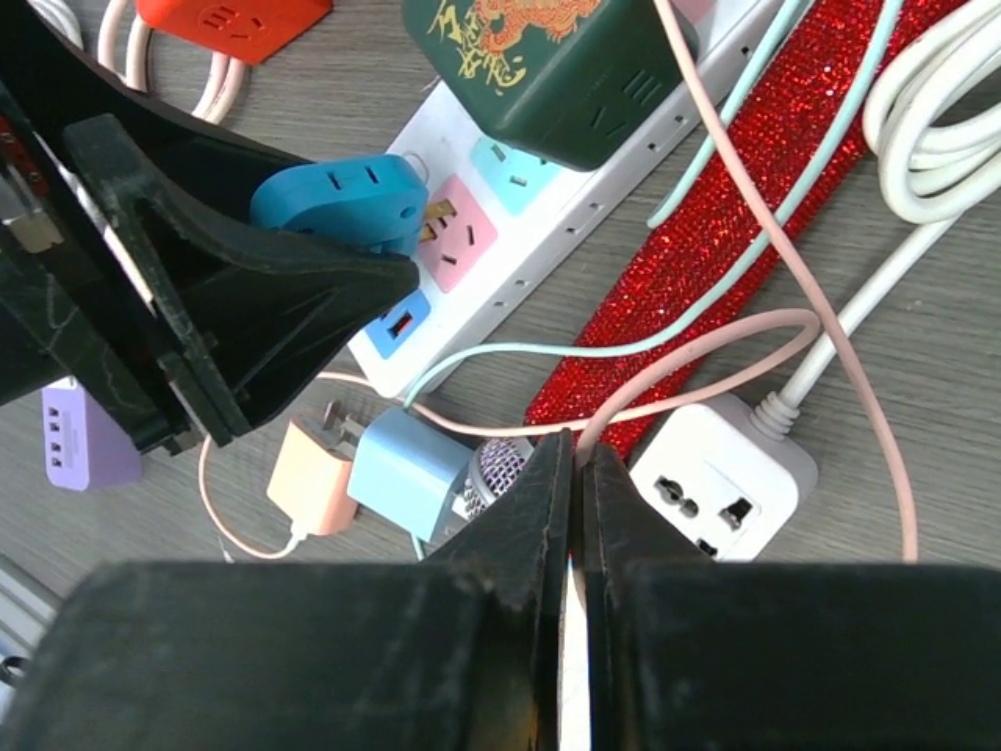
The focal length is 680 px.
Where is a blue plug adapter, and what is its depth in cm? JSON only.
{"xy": [351, 199], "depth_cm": 21.1}
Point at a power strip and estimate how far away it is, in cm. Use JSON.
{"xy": [530, 204], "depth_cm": 24.3}
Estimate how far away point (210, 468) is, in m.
0.39
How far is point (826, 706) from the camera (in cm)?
3.0
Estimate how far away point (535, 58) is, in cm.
17.1
